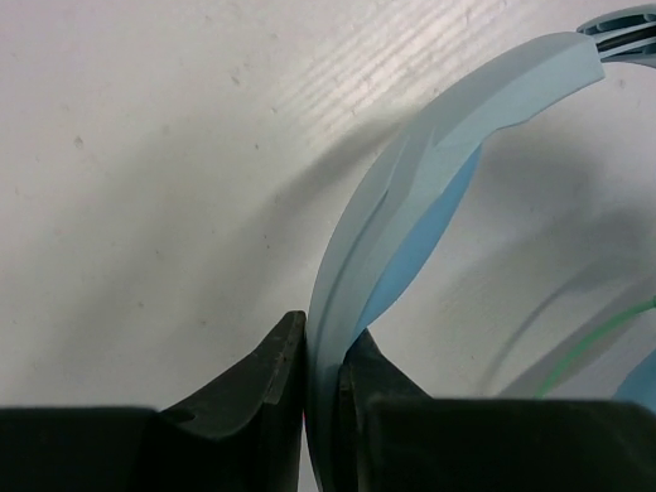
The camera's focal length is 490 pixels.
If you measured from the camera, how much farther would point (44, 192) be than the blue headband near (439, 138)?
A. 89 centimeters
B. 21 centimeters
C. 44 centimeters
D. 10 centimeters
D

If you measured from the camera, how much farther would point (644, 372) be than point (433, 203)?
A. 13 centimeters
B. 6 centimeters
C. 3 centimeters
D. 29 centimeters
B

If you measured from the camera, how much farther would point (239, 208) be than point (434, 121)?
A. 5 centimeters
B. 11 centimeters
B

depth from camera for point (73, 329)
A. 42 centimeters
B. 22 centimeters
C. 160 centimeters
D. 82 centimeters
B

